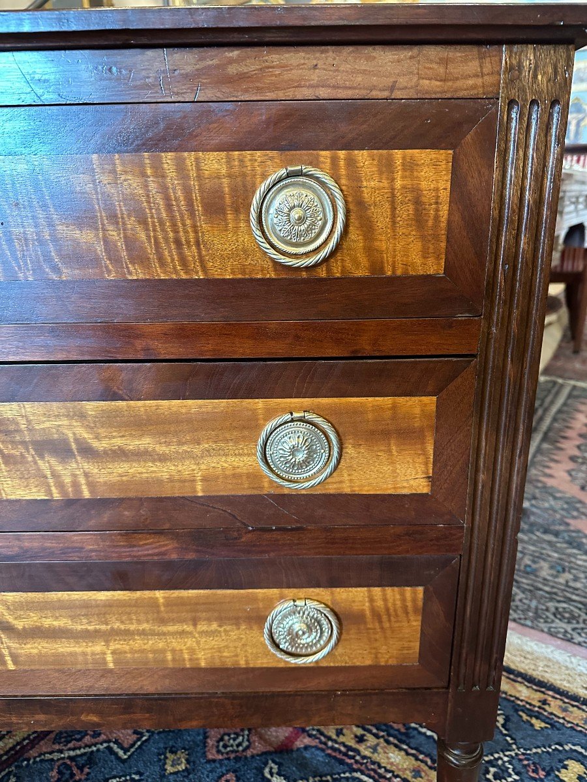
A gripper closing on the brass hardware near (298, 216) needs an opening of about 6.4 centimetres.
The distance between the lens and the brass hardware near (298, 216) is 55.5 centimetres.
